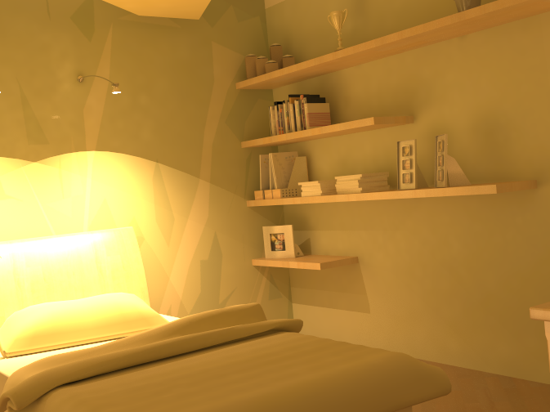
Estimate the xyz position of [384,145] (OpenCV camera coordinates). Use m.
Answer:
(0.64, -0.36, 4.20)

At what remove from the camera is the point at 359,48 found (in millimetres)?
3863

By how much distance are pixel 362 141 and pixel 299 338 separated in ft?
5.58

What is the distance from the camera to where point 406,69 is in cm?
400

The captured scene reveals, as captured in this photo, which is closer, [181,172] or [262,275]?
[181,172]

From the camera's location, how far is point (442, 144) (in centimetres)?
358

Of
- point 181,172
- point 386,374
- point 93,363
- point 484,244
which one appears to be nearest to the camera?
point 386,374

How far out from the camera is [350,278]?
180 inches

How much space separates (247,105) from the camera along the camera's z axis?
4.95 m

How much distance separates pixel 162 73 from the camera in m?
4.60

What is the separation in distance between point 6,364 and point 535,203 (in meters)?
2.52

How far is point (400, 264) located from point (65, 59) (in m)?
2.29

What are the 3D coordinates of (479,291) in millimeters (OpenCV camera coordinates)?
(1056, 441, 3728)

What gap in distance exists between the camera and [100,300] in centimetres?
376

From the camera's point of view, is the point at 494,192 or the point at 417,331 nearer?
the point at 494,192

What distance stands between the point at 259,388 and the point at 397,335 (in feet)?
6.89

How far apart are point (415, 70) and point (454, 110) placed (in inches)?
14.1

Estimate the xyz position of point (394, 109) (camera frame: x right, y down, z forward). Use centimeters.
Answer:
(68, -55, 411)

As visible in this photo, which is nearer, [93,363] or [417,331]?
[93,363]

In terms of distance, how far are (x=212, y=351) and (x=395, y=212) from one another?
5.52 ft

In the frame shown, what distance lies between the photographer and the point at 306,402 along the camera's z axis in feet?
7.40

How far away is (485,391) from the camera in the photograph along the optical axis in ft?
11.2

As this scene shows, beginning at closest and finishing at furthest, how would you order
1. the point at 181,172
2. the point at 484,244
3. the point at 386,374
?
the point at 386,374 → the point at 484,244 → the point at 181,172
